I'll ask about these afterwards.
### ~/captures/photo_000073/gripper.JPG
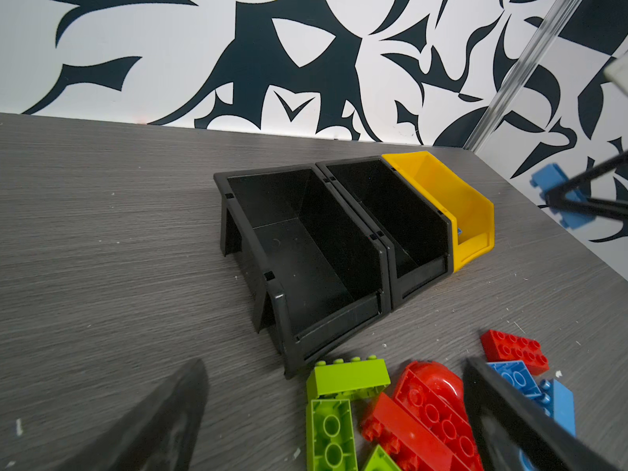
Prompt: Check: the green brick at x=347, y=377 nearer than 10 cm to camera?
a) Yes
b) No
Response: b

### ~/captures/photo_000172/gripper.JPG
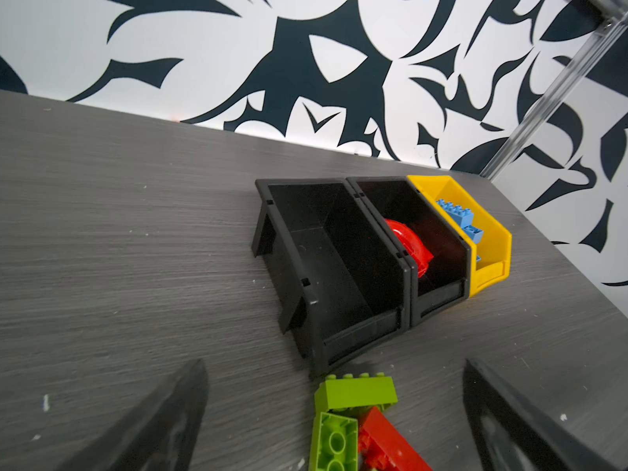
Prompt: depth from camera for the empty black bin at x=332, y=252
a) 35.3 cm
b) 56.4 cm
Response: a

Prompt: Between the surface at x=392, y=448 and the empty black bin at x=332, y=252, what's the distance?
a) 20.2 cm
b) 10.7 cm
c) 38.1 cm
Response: a

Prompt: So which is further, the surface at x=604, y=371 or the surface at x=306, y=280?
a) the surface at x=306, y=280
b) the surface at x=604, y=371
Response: b

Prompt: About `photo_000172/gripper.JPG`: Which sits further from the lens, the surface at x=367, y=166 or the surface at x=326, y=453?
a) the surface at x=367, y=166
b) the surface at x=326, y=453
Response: a

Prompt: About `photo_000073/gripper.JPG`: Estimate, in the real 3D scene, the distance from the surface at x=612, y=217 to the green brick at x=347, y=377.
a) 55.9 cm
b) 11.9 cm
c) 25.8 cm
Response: c

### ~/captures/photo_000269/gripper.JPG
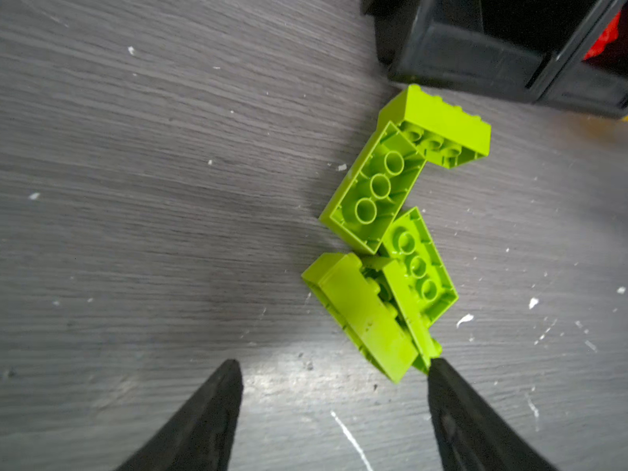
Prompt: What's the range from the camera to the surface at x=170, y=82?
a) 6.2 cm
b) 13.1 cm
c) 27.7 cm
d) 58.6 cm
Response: b

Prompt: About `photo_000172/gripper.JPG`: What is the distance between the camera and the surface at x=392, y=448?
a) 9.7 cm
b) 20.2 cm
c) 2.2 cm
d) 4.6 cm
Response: b

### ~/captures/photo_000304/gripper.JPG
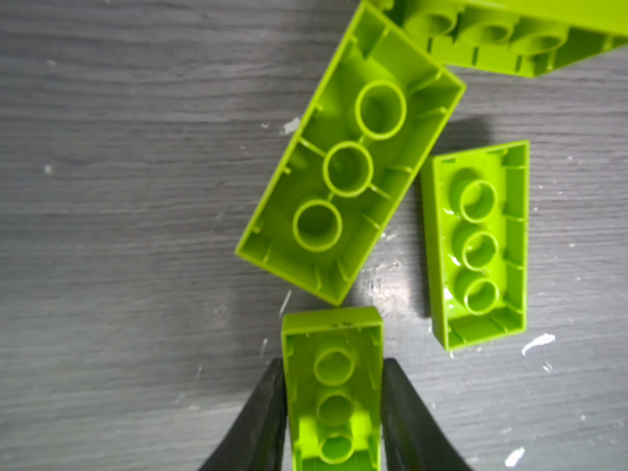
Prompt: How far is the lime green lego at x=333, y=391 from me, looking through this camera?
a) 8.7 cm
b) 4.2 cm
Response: a

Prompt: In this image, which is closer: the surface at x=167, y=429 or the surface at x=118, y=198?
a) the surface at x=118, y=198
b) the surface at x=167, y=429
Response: a

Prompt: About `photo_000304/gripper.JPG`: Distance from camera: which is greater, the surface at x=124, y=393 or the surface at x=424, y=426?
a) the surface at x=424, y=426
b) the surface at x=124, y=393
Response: b

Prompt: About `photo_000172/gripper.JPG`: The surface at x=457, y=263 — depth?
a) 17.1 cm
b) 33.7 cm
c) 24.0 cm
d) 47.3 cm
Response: b

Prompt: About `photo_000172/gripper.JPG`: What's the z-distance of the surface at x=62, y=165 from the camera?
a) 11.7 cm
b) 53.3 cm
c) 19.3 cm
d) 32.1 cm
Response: d

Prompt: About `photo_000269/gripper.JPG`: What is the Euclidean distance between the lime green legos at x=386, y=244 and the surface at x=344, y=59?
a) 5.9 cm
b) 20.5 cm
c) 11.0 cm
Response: c

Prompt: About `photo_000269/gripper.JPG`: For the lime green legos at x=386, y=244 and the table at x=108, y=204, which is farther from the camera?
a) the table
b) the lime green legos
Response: b

